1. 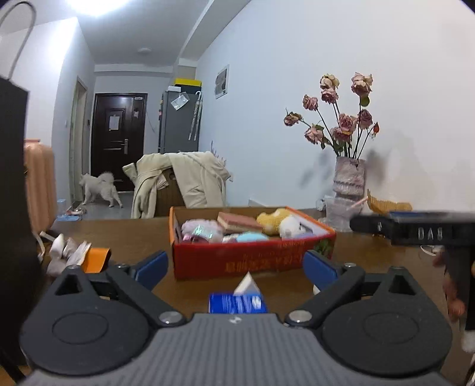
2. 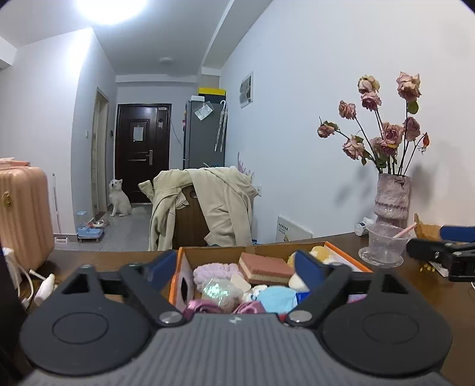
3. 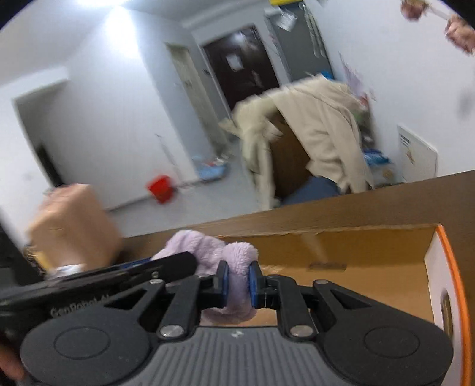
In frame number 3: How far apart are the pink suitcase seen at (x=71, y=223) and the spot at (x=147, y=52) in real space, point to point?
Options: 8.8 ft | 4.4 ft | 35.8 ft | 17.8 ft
8.8 ft
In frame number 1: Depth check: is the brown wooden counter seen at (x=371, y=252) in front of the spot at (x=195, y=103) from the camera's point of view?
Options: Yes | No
Yes
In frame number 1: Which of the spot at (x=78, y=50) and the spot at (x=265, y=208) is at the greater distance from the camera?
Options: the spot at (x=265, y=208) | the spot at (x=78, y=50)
the spot at (x=78, y=50)
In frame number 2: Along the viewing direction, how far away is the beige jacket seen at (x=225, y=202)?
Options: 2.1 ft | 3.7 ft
3.7 ft
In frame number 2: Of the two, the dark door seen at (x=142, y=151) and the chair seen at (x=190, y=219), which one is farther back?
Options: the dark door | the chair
the dark door
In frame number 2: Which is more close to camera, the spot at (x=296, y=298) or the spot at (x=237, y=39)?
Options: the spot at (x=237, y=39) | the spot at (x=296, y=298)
the spot at (x=296, y=298)
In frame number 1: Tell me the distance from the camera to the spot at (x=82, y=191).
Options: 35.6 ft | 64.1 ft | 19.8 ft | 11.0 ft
11.0 ft
